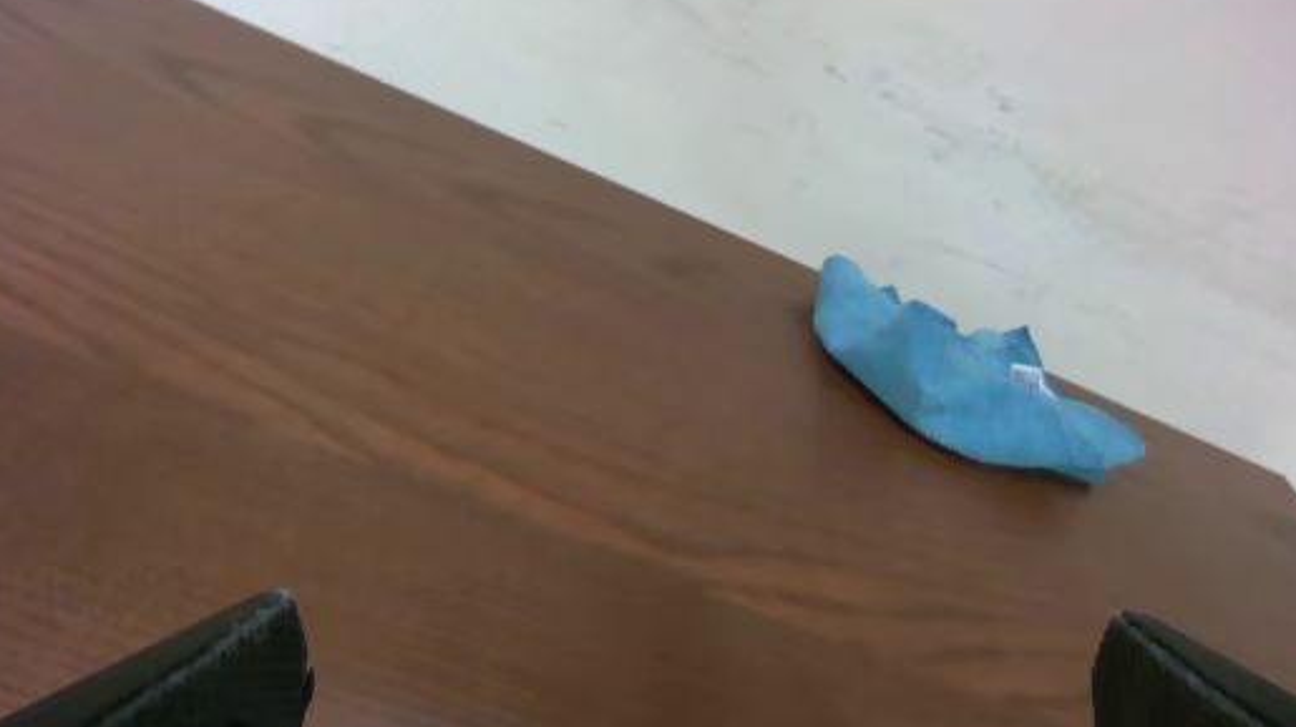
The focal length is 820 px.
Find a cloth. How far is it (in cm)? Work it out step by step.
Pixel: (962, 383)
Opposite edges: (815, 322), (1143, 449)
Span in pixels = √((1143 − 815)² + (449 − 322)²) = 352 px
Actual span ≈ 21.4 cm
Depth = focal length × actual span / span in pixels = 820 × 21.4 / 352 = 49.9 cm
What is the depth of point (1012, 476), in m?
0.497
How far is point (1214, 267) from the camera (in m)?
0.615
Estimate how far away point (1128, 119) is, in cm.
57.4
